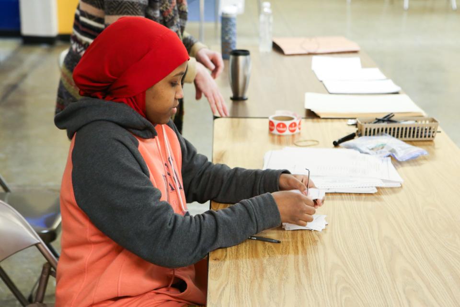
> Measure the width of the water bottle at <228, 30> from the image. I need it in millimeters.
approx. 56 millimeters
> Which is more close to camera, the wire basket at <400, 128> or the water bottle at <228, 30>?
the wire basket
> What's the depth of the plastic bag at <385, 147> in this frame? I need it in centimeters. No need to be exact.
approx. 239 centimeters
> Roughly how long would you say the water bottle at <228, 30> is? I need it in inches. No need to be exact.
approx. 8 inches
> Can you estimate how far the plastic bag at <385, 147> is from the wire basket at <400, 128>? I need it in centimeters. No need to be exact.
approx. 13 centimeters
